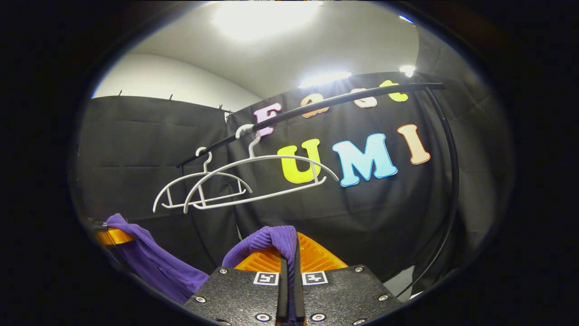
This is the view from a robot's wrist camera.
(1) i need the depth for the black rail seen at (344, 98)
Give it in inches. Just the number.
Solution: 8.9
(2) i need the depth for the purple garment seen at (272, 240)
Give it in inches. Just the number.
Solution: 4.0
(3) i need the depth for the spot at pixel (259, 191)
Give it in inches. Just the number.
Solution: 40.3
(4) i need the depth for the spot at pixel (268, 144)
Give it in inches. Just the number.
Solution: 43.6
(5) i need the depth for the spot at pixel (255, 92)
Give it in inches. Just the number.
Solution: 105.7
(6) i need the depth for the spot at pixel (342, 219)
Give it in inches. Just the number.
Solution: 29.3
